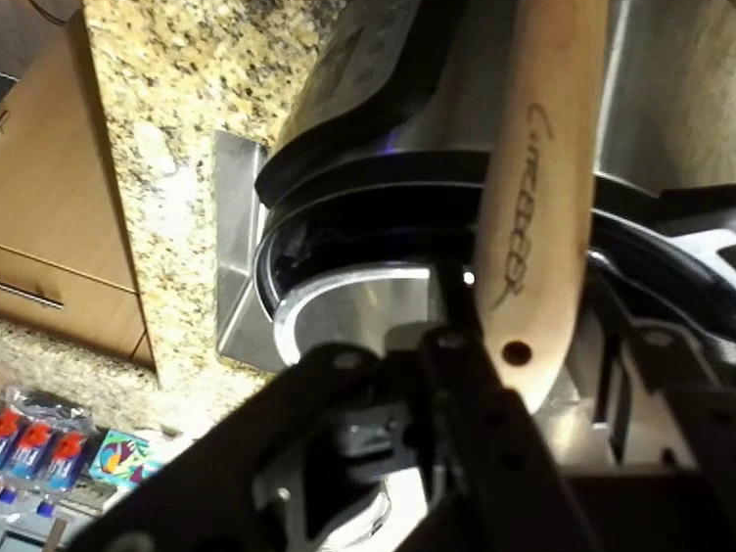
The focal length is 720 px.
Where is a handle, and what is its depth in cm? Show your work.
Pixel: (538, 183)
Edges: (497, 140), (594, 154)
Size in the image = √((594 - 497)² + (154 - 140)²) = 98 px
True size ≈ 2.1 cm
Depth = focal length · true size / size in the image = 720 · 2.1 / 98 = 15.4 cm
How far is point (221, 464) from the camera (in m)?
0.095
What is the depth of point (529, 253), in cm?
14.9
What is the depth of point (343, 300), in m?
0.329
